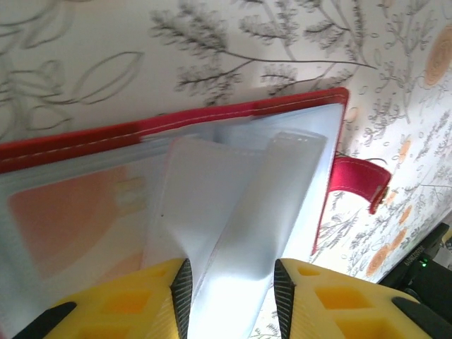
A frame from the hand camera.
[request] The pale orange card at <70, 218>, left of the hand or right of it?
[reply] Left.
